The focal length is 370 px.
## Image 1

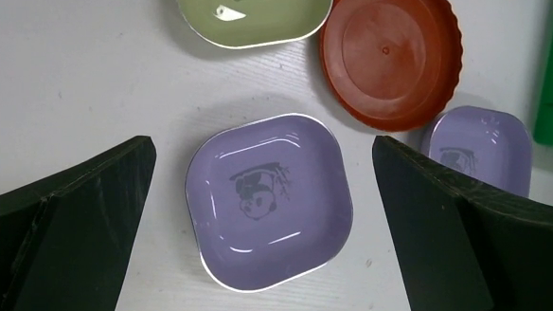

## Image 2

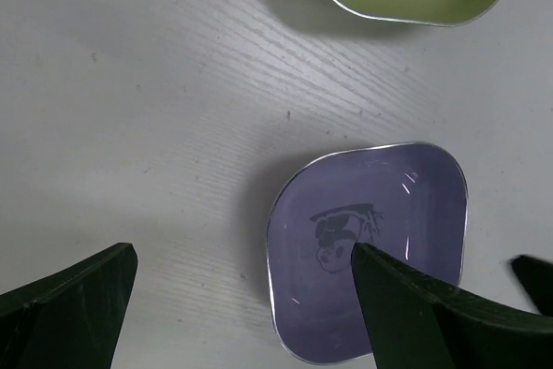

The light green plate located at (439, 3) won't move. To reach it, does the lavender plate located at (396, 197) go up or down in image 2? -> up
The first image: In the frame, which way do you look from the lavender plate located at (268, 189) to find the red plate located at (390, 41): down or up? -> up
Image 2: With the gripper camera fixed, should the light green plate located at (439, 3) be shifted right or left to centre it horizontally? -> left
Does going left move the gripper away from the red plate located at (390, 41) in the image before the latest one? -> yes
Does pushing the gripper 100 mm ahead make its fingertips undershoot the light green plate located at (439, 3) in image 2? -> yes
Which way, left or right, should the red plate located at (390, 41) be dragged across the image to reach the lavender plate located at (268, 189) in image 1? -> left
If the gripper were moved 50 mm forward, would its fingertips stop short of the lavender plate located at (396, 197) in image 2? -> yes
